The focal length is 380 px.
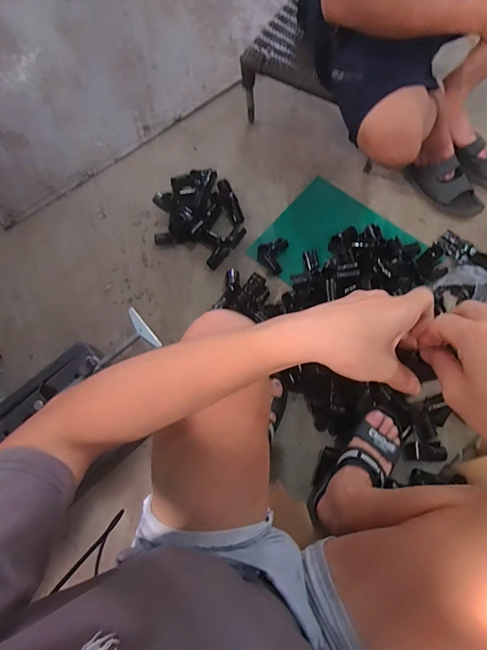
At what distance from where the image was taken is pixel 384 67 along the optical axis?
72.5 centimetres

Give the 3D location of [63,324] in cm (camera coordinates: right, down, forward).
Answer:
(-42.9, -0.1, 90.9)

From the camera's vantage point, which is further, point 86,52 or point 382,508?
point 86,52

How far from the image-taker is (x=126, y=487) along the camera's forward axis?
77.7 cm

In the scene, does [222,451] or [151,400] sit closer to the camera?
[151,400]

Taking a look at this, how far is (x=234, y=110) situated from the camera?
3.702ft

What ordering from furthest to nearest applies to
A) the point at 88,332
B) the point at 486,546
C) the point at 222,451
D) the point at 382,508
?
1. the point at 88,332
2. the point at 382,508
3. the point at 222,451
4. the point at 486,546

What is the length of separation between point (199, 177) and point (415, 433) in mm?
795

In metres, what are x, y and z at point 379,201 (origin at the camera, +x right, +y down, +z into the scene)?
(0.367, -0.332, 1.032)

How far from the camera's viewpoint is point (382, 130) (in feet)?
2.242

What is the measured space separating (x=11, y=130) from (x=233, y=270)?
2.510 feet

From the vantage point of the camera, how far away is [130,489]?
0.775 m

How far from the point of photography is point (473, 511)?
0.385 meters

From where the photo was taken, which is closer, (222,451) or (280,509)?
(222,451)

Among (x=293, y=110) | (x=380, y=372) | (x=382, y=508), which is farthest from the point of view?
(x=293, y=110)

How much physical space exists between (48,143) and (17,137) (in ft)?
0.321

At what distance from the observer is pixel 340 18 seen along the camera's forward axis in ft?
2.218

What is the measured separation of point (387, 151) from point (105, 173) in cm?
74.0

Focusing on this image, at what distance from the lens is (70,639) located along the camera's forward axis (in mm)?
249

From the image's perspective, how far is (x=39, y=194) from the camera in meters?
1.016

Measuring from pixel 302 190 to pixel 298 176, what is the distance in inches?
1.82

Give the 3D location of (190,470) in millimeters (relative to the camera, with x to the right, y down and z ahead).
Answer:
(-64, 175, 461)

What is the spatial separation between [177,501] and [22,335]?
65.1cm
